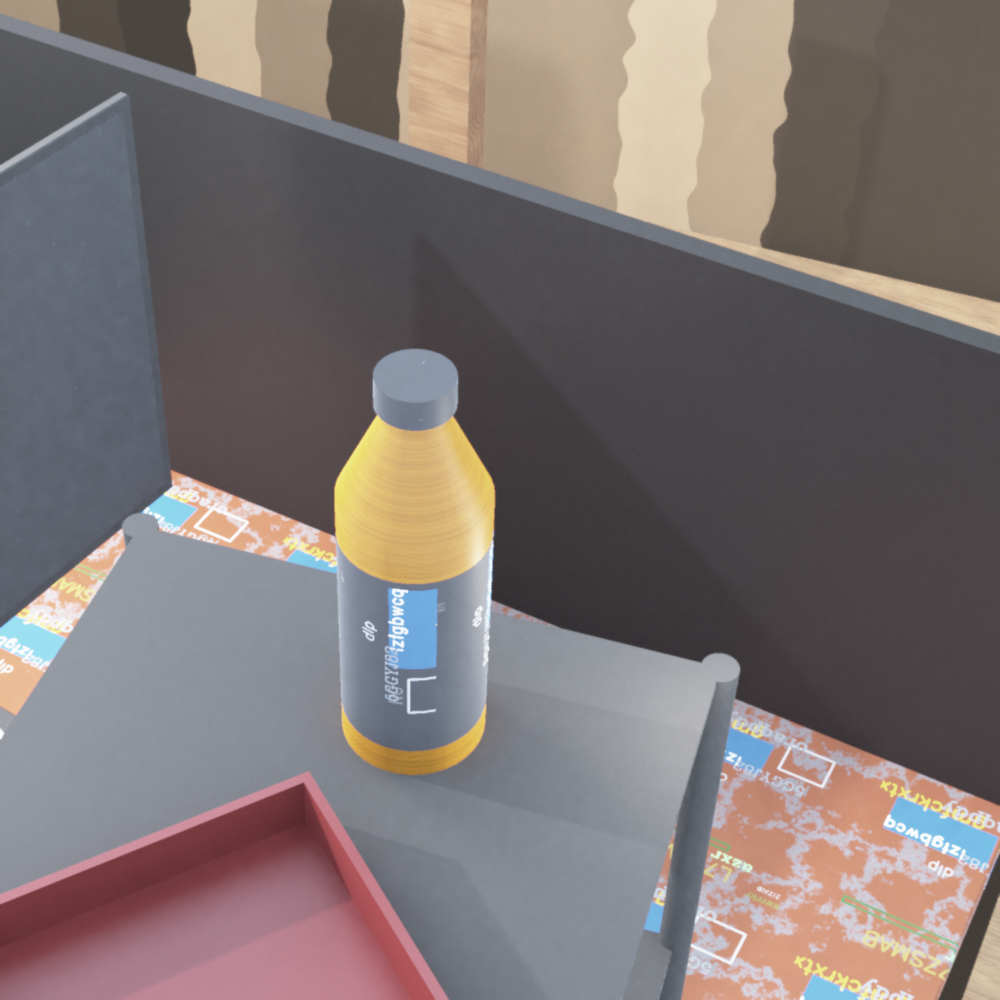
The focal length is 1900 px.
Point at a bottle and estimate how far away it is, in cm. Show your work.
Position in the image: (414, 574)
Edges: (337, 562), (491, 562)
Span in the image = 491 - 337 = 154 px
Physical span ≈ 5.8 cm
Distance from the camera = focal length × physical span / span in the image = 1900 × 5.8 / 154 = 71.6 cm
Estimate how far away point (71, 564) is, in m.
1.53
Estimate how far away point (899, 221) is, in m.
3.47
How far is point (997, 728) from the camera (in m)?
1.50
